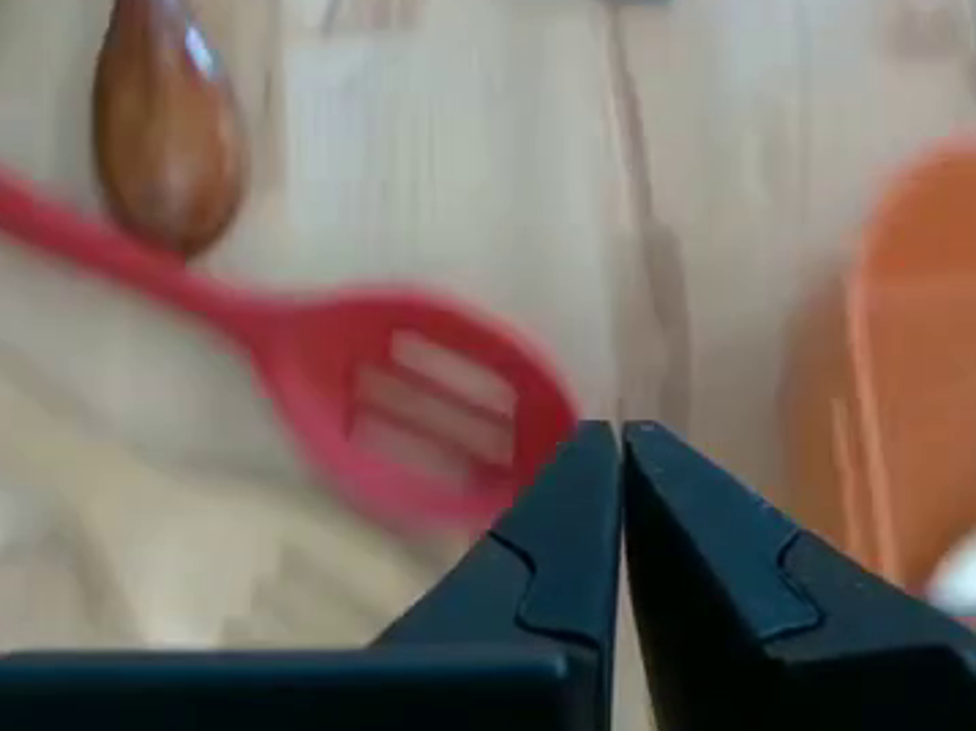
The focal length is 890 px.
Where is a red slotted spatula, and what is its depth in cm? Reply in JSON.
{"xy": [426, 405], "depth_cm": 23.9}
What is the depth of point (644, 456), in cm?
9.3
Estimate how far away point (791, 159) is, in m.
0.264
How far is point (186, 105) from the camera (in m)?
0.243
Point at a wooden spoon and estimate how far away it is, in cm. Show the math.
Pixel: (170, 148)
Opposite edges: (96, 81), (227, 81)
Apparent size = 227 - 96 = 131 px
Real size ~ 3.4 cm
Depth = focal length * real size / apparent size = 890 * 3.4 / 131 = 23.1 cm
